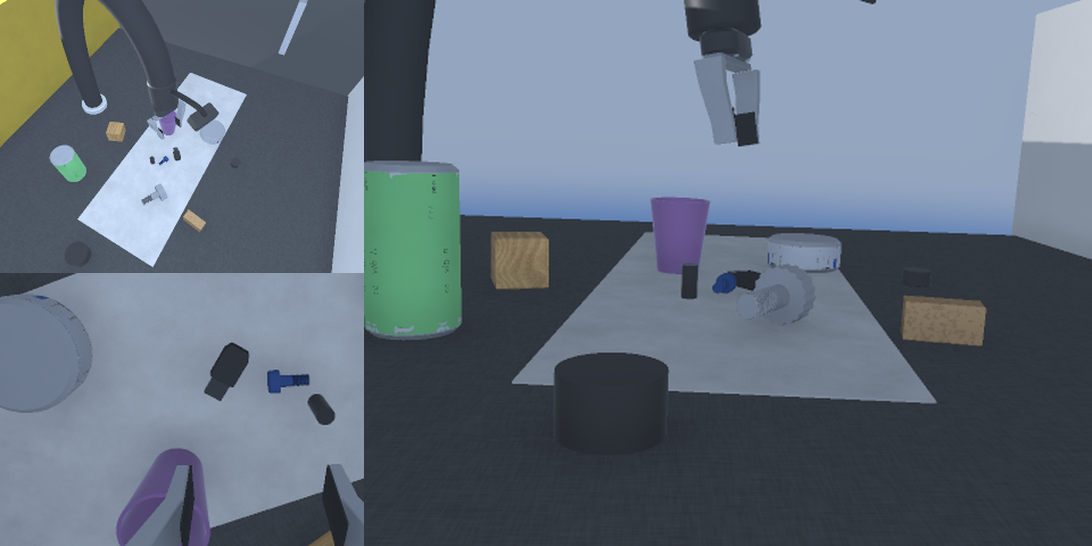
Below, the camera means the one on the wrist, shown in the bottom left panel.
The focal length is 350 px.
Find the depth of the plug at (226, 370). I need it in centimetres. About 27.2 centimetres
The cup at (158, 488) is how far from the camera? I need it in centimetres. About 25.4 centimetres
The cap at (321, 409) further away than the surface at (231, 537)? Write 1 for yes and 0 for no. 0
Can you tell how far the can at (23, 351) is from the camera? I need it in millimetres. About 264 millimetres
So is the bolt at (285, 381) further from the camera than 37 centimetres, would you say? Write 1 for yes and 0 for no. 0
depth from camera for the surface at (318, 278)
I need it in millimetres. About 249 millimetres
